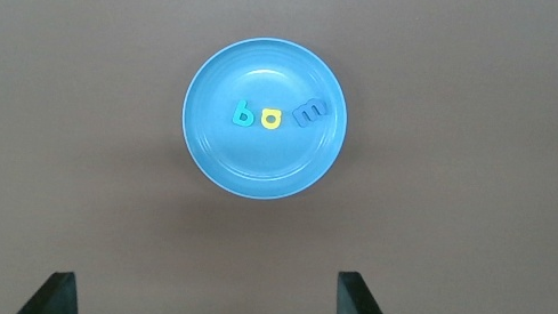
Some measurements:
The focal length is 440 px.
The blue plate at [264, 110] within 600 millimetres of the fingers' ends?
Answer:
Yes
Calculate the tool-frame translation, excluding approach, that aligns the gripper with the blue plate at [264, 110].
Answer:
Right 44 millimetres and up 34 millimetres
